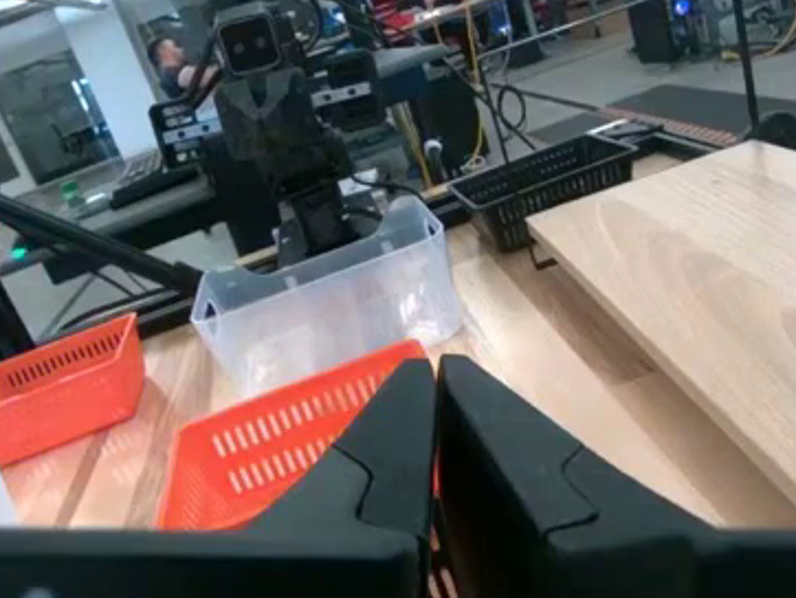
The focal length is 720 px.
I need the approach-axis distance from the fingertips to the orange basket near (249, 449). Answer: About 0.276 m.
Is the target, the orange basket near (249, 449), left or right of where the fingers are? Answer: Hmm, left.
